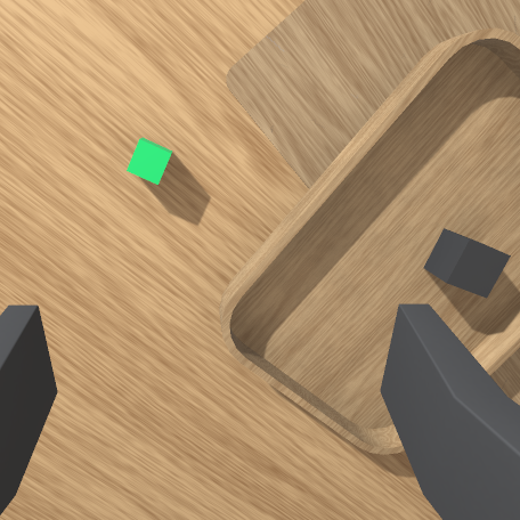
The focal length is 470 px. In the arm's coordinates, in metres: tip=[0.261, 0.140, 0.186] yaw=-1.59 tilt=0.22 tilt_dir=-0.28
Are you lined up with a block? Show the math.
Block: pixel (149, 161)
Spot straight below the gripper: (197, 174)
Error right in the image: about -0.032 m
Error up in the image: about 0.012 m
Image right, in the arm's axes = (cos(yaw), sin(yaw)) = (cos(-1.59), sin(-1.59)) = (-0.019, -1.000)
Image up, in the arm's axes = (-sin(yaw), cos(yaw)) = (1.000, -0.019)
Move = error right * image right + error up * image up = -0.032 * (-0.019, -1.000) + 0.012 * (1.000, -0.019) = (0.013, 0.032) m
New position = tip + move = (0.261, 0.140) + (0.013, 0.032) = (0.274, 0.172) m
Distance to move = sqrt(0.013^2 + 0.032^2) = 0.035 m
Lined up (within 0.02 m)? 0.035 >= 0.02, so no
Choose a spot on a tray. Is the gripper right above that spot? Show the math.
Tray: pixel (390, 218)
Spot straight below the gripper: (197, 174)
Error right in the image: about 0.146 m
Error up in the image: about -0.035 m
Image right, in the arm's axes = (cos(yaw), sin(yaw)) = (cos(-1.59), sin(-1.59)) = (-0.019, -1.000)
Image up, in the arm's axes = (-sin(yaw), cos(yaw)) = (1.000, -0.019)
Move = error right * image right + error up * image up = 0.146 * (-0.019, -1.000) + (-0.035) * (1.000, -0.019) = (-0.038, -0.145) m
New position = tip + move = (0.261, 0.140) + (-0.038, -0.145) = (0.223, -0.005) m
Distance to move = sqrt((-0.038)^2 + (-0.145)^2) = 0.150 m
Lined up (within 0.02 m)? 0.150 >= 0.02, so no
